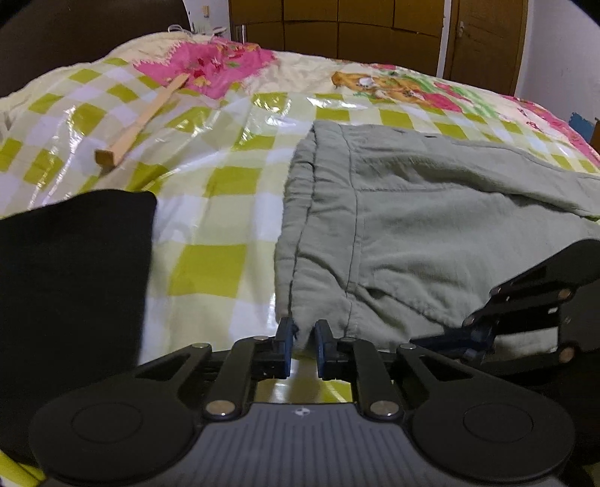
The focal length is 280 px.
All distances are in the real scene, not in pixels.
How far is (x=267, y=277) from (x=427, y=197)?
169 millimetres

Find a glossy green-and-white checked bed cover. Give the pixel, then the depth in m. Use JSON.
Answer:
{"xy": [224, 180], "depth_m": 0.276}

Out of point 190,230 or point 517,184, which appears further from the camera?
point 517,184

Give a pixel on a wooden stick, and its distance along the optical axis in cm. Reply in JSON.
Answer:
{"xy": [142, 120], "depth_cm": 37.3}

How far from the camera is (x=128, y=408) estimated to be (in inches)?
2.00

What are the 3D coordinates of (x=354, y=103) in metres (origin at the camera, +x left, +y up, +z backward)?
(-0.100, 0.294, -0.466)

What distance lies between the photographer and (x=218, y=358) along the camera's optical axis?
3.68 inches

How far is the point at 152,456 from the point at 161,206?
25.6 cm

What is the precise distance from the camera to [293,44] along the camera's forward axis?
172.8 centimetres

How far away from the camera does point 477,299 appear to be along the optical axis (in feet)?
0.58

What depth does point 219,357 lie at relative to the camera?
0.10m

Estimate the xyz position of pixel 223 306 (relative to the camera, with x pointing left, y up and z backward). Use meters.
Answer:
(0.054, -0.033, -0.187)

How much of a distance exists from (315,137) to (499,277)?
261 mm

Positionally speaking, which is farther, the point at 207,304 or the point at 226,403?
the point at 207,304

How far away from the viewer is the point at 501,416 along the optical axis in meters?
0.05

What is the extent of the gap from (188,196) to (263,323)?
158mm

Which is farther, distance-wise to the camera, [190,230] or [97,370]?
[190,230]

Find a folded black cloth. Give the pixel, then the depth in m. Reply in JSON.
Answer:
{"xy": [71, 270], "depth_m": 0.161}

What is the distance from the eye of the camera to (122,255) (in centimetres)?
19.1

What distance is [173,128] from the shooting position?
0.30m
